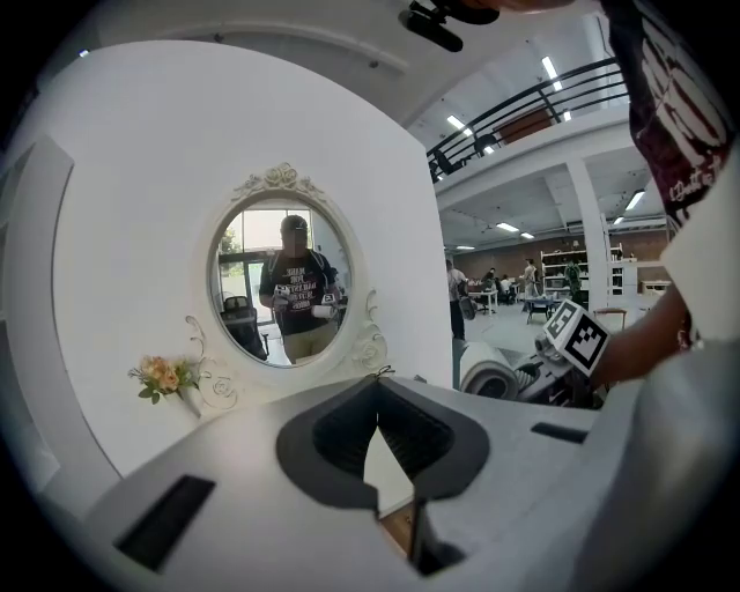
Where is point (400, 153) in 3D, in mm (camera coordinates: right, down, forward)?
(150, -728, 751)

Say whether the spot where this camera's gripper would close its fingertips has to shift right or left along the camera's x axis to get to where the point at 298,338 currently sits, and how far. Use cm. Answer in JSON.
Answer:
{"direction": "left", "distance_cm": 24.5}

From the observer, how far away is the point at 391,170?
27.85 inches

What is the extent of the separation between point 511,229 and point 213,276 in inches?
237.89

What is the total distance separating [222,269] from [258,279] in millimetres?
110

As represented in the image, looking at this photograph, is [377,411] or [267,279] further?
[267,279]

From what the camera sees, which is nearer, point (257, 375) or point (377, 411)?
point (377, 411)

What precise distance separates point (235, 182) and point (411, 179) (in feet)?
2.502

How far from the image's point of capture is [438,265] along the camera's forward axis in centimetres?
86.8

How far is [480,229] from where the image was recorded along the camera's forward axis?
423.5 centimetres

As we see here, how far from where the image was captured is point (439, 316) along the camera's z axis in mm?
866

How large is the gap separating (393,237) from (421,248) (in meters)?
0.173

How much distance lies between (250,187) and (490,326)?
16.373ft

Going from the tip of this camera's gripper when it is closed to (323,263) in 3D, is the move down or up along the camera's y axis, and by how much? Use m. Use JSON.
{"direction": "up", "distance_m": 0.157}

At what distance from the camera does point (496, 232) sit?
4457 mm

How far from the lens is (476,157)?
226.1 centimetres

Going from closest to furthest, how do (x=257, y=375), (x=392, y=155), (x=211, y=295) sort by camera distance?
(x=211, y=295) → (x=257, y=375) → (x=392, y=155)

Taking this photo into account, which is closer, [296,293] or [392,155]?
[296,293]

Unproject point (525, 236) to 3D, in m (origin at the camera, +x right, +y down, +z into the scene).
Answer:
(5.219, -1.953, 4.622)

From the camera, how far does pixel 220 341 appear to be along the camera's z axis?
15.58 inches

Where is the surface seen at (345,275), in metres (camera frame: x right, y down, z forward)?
(-0.093, -0.063, 0.601)

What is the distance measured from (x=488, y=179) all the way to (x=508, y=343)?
2988mm

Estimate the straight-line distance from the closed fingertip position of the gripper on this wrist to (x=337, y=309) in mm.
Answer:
501

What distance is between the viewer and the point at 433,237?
2.787ft

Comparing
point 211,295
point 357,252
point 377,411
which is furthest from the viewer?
point 357,252

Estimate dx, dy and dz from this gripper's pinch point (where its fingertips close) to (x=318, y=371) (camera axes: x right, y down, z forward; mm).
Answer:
(-183, 205, 425)

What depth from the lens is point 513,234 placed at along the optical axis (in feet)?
14.961
